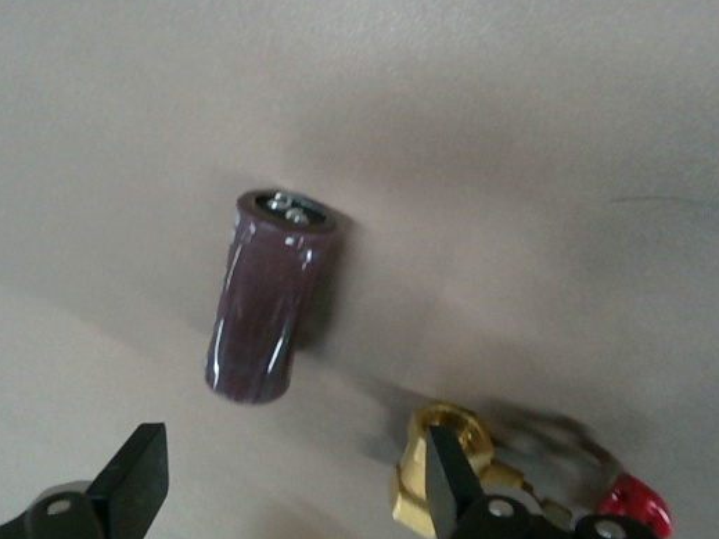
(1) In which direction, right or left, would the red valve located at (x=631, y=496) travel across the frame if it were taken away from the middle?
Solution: Right
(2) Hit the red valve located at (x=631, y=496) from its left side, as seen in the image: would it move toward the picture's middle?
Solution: No
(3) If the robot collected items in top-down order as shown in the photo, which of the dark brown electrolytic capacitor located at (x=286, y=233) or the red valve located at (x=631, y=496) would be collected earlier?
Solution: The dark brown electrolytic capacitor
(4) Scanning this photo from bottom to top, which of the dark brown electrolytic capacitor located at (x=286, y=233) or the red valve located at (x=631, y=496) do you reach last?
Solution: The dark brown electrolytic capacitor
